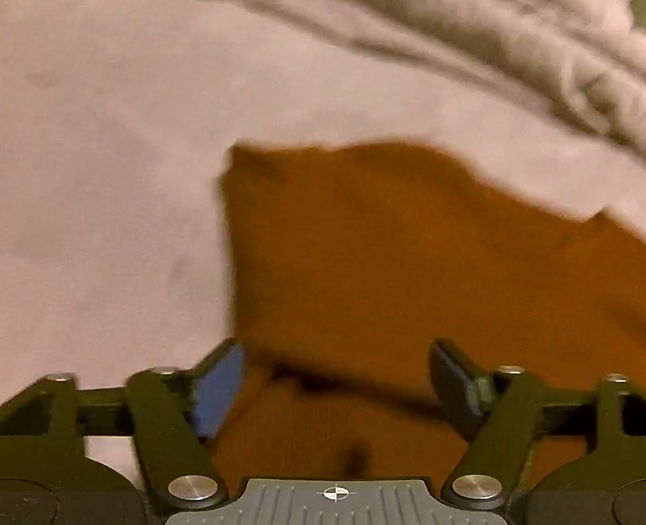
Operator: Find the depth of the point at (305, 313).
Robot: Around 22.2 centimetres.
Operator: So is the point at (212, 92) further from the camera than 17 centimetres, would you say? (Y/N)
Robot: Y
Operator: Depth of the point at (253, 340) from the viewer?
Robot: Roughly 20.5 centimetres from the viewpoint.
